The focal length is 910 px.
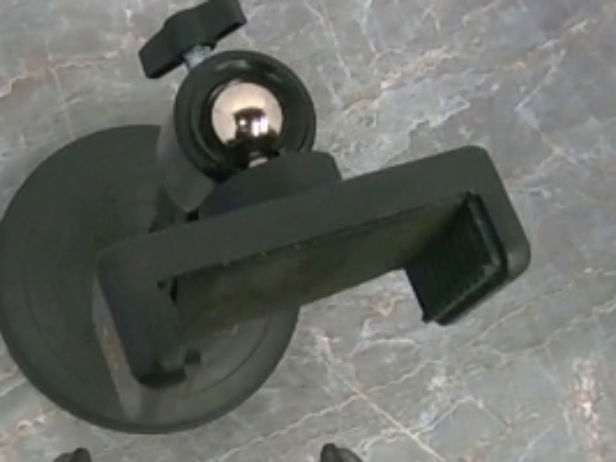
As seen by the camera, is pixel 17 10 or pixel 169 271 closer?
pixel 169 271

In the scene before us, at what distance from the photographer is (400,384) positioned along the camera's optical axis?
35.2cm

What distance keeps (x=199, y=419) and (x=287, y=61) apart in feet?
0.474

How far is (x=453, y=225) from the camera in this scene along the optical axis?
0.542 feet

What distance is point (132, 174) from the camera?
12.78 inches

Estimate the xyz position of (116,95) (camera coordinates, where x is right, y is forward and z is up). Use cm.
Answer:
(-7.3, 34.5, 5.0)

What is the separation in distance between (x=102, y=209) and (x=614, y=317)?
0.701ft

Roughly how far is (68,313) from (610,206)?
22.9 cm

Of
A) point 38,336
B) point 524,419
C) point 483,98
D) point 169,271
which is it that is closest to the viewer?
point 169,271

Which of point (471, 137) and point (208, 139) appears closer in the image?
point (208, 139)

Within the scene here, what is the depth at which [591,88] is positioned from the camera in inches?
15.91

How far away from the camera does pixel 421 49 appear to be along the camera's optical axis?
385mm

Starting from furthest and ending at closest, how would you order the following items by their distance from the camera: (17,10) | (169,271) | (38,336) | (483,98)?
(483,98), (17,10), (38,336), (169,271)

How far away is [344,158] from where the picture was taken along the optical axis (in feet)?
1.200

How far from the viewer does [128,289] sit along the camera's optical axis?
0.139m

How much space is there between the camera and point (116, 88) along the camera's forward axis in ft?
1.134

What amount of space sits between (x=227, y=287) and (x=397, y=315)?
213 millimetres

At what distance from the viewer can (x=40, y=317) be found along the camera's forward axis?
0.304 metres

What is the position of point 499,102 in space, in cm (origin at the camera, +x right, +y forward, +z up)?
(7.7, 39.0, 5.1)

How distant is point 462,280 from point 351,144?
205 mm

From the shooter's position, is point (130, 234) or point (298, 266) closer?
point (298, 266)

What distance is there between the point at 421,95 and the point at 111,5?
5.00 inches

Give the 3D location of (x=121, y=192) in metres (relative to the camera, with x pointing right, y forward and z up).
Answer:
(-0.067, 0.321, 0.013)
